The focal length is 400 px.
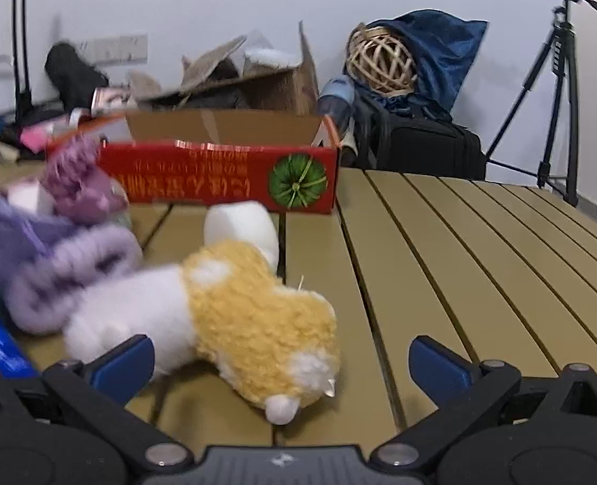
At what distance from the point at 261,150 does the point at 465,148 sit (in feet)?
1.903

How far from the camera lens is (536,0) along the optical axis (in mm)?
956

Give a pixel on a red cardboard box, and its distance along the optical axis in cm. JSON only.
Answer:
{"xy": [219, 175], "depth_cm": 39.3}

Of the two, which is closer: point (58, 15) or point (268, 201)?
point (268, 201)

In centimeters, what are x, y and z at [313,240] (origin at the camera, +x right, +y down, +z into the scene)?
(1.3, -0.2, 35.9)

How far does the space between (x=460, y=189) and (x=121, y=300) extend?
0.507m

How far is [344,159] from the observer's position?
2.098 feet

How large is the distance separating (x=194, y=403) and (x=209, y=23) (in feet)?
3.642

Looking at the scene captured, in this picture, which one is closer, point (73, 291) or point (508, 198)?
point (73, 291)

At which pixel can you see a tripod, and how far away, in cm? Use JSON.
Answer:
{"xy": [558, 85], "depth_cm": 82.6}

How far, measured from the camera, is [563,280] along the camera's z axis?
0.317 meters

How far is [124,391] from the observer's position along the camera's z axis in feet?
0.341

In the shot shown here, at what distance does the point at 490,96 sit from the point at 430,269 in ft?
3.469

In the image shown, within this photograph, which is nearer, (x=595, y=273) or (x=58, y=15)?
(x=595, y=273)

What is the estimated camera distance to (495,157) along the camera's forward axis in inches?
46.19

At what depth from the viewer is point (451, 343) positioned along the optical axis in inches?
9.21

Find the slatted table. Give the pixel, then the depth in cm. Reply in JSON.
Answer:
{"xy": [468, 265], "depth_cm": 33.2}

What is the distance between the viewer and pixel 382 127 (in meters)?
0.585

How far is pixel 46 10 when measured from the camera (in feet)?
3.033

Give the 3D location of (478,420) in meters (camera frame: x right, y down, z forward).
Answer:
(0.036, 0.035, 0.066)
